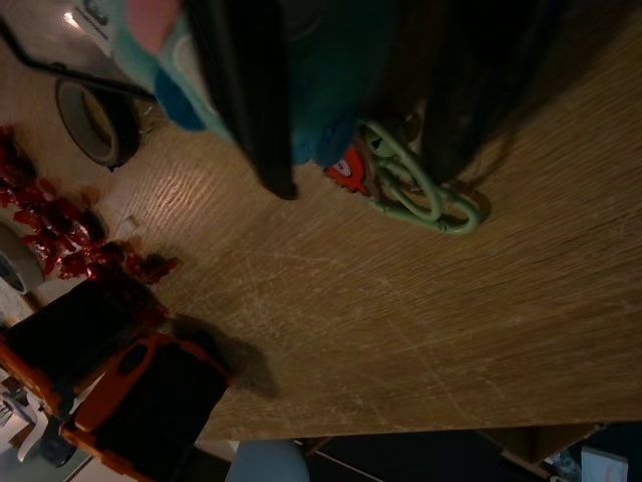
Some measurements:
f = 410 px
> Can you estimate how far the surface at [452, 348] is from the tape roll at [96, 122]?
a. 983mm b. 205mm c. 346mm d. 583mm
b. 205mm
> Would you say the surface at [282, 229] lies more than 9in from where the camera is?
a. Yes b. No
b. No
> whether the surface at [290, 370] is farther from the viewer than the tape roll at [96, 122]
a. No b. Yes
b. Yes
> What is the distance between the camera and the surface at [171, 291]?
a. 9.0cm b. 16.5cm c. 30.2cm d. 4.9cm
c. 30.2cm
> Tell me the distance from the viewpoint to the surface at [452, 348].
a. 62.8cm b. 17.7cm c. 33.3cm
b. 17.7cm
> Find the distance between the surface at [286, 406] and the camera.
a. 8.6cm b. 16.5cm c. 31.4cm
c. 31.4cm
